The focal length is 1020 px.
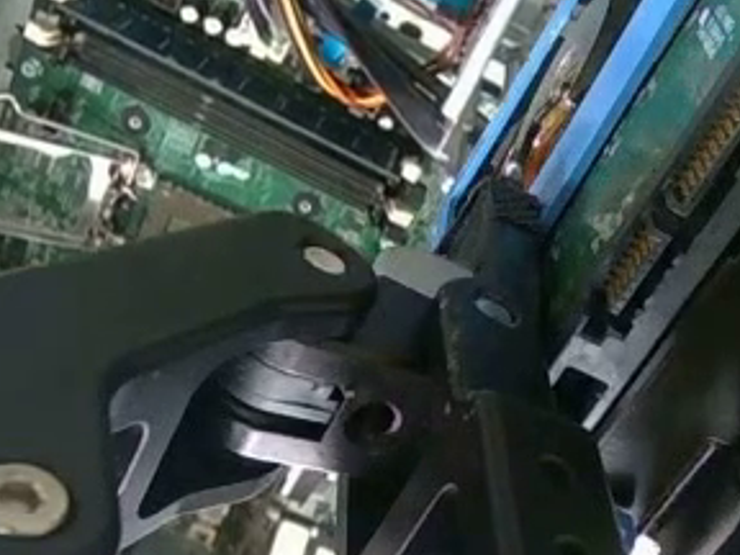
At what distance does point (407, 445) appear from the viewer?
10.8 cm

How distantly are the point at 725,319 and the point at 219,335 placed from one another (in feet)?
0.21

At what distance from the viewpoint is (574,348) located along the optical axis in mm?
127

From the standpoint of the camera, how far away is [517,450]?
0.09 m

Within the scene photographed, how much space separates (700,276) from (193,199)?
346 mm

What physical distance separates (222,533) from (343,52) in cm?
24.9

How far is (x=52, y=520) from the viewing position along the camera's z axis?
0.228ft

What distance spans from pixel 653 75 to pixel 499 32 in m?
0.13

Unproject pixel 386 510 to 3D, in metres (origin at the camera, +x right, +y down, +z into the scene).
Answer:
(0.002, 0.024, 0.105)

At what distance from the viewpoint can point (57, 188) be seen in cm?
45.4

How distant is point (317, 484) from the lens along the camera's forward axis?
511mm

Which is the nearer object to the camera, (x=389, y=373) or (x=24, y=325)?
(x=24, y=325)

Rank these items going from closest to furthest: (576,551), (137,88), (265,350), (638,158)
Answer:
(576,551)
(265,350)
(638,158)
(137,88)

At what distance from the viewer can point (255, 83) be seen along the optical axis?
0.39 m

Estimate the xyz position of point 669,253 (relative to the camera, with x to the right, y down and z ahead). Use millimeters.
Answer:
(36, -3, 120)

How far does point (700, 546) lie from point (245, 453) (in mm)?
54

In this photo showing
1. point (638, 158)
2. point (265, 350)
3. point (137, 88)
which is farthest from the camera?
point (137, 88)

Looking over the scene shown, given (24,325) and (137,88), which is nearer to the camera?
(24,325)

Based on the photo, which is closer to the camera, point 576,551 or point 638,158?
point 576,551

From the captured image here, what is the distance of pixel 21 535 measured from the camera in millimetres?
68

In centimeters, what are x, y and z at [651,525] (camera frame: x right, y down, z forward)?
(3.5, 3.1, 12.2)

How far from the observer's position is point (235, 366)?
0.10 m

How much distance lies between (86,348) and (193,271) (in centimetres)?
1.7
